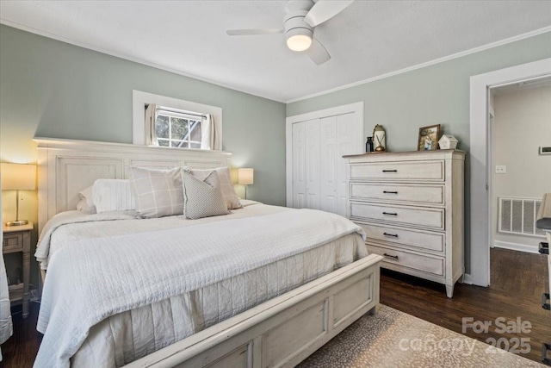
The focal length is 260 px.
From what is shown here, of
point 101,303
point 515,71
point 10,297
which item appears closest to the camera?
point 101,303

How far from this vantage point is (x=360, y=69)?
3.17 meters

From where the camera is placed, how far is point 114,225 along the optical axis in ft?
5.56

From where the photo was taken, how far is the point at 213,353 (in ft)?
3.43

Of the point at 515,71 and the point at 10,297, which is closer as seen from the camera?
the point at 10,297

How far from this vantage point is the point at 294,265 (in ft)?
4.92

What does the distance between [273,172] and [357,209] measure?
1.72 m

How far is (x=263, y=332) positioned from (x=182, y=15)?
7.60ft

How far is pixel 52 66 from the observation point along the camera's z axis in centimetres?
242

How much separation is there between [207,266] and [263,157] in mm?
3218

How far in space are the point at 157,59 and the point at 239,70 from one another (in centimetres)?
91

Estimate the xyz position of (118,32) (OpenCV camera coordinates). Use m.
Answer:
(-1.41, -1.36, 2.33)

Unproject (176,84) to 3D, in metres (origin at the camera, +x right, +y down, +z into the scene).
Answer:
(-1.23, -1.24, 3.24)

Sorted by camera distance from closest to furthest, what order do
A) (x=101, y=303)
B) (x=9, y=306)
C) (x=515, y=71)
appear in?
1. (x=101, y=303)
2. (x=9, y=306)
3. (x=515, y=71)

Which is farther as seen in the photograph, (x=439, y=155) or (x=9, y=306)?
(x=439, y=155)

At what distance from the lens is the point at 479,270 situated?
2.66 meters

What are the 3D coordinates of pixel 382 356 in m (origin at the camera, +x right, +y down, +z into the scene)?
(0.68, 1.09, 1.64)

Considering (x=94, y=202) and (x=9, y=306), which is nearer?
(x=9, y=306)

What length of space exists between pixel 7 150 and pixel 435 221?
12.9ft

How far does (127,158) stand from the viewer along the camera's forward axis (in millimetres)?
2777

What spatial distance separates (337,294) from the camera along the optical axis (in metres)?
1.66

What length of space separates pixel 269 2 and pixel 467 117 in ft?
7.64

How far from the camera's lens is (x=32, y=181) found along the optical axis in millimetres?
2156
